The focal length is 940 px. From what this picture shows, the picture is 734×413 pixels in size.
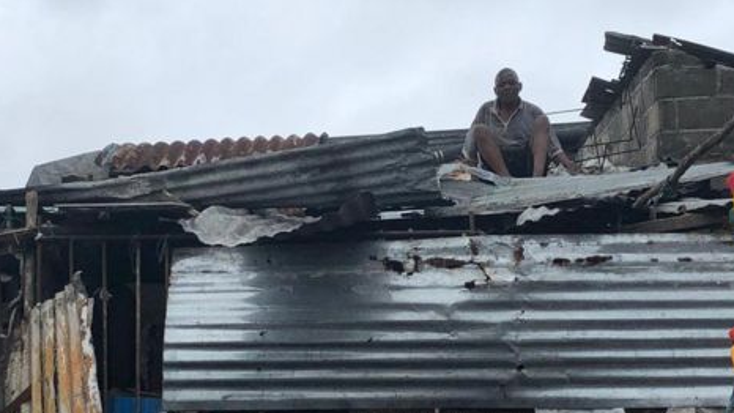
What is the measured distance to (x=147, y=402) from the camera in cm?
608

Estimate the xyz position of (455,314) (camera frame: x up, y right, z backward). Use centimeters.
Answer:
(-67, 56, -585)

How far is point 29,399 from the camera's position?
5.77 metres

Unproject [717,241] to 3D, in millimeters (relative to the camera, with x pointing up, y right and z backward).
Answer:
(-227, 2241, -6012)

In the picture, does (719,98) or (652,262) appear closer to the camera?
(652,262)

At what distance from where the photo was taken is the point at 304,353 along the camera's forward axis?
5.82 m

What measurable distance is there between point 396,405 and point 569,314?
122 cm

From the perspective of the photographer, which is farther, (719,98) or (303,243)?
(719,98)

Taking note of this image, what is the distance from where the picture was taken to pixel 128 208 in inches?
228

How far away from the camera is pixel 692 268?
597 centimetres

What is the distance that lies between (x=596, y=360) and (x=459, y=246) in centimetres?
110

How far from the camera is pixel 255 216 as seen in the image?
6.06 m

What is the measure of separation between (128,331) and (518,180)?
10.9 ft

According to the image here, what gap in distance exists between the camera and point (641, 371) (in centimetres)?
572

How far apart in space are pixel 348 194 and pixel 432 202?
1.90 ft

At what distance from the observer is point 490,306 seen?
19.2ft

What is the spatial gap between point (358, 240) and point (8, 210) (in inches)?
107

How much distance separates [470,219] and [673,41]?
392 cm

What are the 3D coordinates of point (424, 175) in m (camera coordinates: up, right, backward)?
(0.20, 0.38, -6.13)

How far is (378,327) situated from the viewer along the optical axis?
5.86 metres
